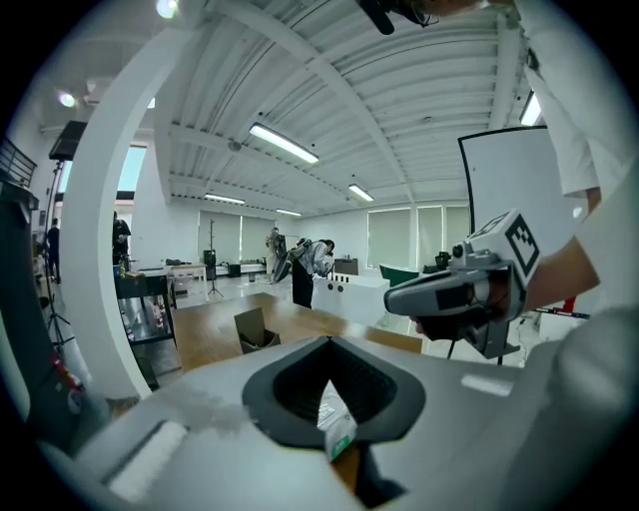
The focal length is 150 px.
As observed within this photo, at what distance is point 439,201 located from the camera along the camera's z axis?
355.0 cm

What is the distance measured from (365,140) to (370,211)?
2657 mm

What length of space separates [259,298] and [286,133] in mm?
2449

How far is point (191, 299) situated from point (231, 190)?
3.147 meters

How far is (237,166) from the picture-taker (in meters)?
2.794

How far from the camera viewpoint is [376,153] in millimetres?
2351

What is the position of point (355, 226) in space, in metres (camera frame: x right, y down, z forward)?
(1.084, -1.041, 4.760)

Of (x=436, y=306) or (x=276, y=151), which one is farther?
(x=276, y=151)

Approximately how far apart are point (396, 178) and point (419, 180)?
59.7cm

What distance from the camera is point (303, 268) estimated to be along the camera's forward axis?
2051 millimetres

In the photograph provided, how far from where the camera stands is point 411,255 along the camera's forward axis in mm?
4073

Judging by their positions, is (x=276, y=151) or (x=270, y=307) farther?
(x=276, y=151)

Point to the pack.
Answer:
(333, 424)

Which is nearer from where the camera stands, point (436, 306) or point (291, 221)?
point (436, 306)

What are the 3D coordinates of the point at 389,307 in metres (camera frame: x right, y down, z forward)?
(0.065, 0.048, 0.134)

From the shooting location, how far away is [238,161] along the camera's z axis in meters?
2.610

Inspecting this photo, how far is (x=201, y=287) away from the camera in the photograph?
3394mm

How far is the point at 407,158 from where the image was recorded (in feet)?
7.635
